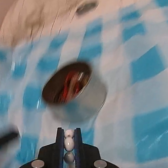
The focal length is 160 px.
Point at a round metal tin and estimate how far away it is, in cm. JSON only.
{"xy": [76, 99], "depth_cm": 20.5}
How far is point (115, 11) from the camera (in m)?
0.427
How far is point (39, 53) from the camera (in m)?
0.426
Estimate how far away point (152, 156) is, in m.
0.137
